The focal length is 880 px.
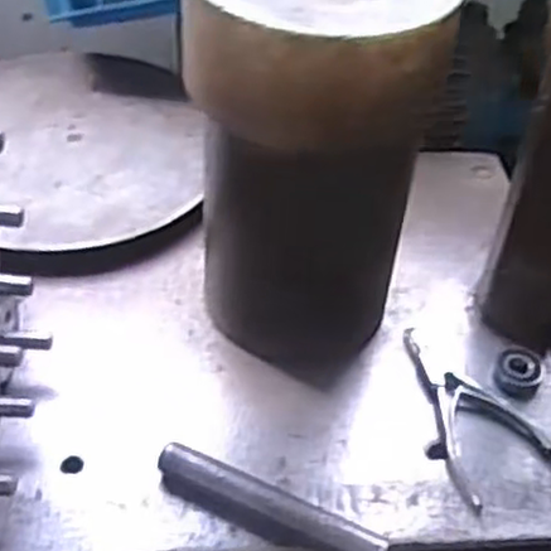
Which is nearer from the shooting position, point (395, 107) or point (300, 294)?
point (395, 107)

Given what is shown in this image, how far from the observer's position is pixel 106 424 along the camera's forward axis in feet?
1.849

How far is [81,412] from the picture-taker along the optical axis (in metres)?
0.569

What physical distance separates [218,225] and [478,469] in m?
0.226

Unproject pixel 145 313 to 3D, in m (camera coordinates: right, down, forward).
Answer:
(-0.092, 0.027, 0.625)

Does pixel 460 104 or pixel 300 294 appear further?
pixel 460 104

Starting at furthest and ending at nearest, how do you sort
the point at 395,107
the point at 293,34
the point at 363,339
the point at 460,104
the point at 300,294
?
the point at 460,104 > the point at 363,339 > the point at 300,294 > the point at 395,107 > the point at 293,34

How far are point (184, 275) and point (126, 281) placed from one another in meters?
0.042

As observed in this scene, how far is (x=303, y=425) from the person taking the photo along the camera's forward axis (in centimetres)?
56.4

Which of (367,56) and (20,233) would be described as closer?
(367,56)

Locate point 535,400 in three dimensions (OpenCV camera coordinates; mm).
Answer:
(176, 85, 589)

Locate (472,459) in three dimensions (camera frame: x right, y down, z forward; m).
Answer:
(0.123, 0.115, 0.544)

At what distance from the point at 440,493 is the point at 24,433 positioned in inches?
10.24

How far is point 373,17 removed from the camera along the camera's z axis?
1.393ft

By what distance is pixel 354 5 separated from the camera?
0.433 meters

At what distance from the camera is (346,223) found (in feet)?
1.639

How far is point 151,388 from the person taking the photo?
587 millimetres

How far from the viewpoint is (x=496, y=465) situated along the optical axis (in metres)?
0.545

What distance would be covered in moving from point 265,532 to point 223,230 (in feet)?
0.625

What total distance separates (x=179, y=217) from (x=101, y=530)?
24.9cm

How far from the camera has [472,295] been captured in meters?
0.656

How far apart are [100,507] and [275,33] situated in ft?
0.939

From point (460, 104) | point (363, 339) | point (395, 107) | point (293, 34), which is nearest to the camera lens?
point (293, 34)
